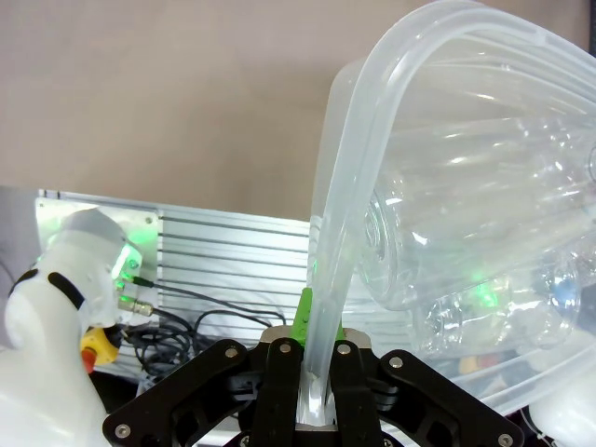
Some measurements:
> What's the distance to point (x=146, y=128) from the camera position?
328 mm.
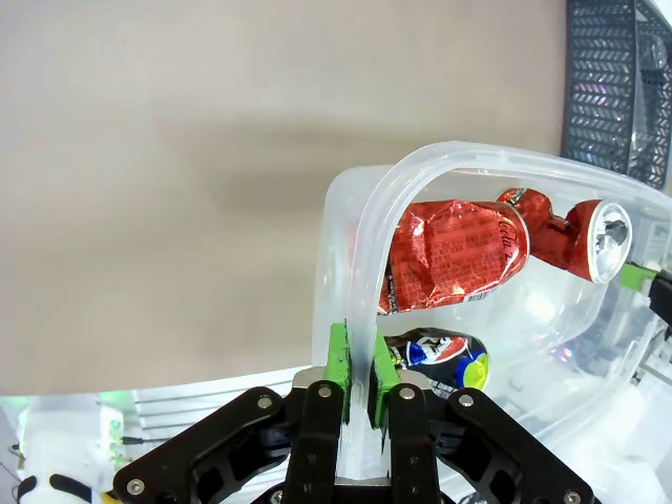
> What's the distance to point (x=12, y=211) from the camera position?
242 mm.
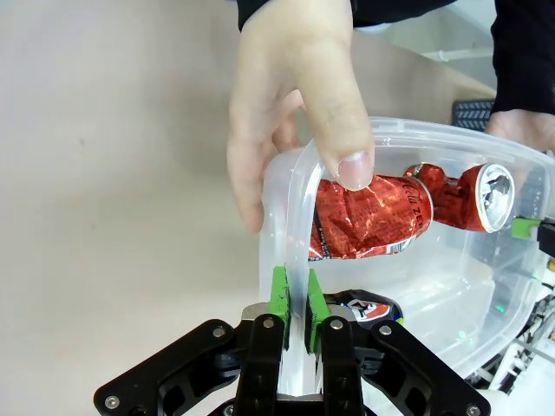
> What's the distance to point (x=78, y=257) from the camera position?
309 mm.
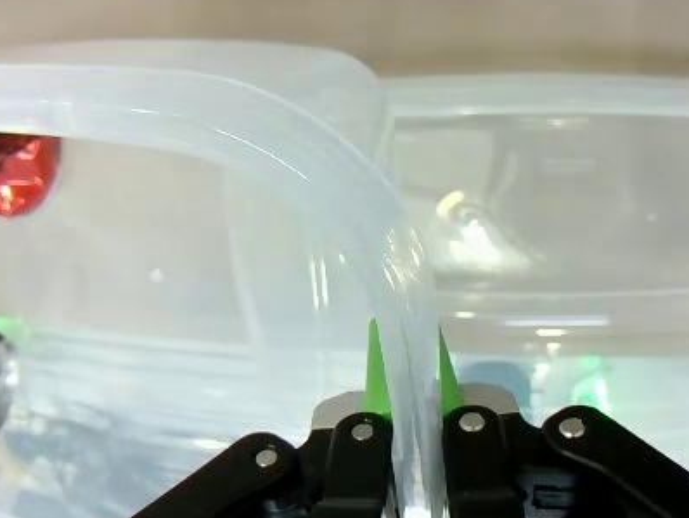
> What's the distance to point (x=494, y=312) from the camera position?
397 mm.
